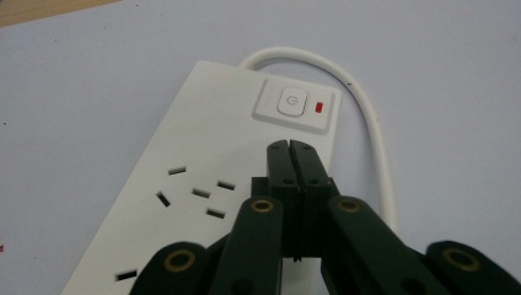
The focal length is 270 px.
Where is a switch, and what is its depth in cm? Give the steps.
Location: (294, 96)
Endpoints: (281, 99), (304, 104)
Apparent span = sqrt((304 - 281)^2 + (104 - 99)^2) = 24 px
Real span ≈ 1.3 cm
Distance from the camera = focal length * real span / apparent span = 270 * 1.3 / 24 = 14.6 cm
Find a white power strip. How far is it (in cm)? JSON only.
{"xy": [241, 108], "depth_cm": 13.8}
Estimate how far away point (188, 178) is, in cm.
11.7
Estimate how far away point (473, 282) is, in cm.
5.0
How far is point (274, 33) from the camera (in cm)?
20.6
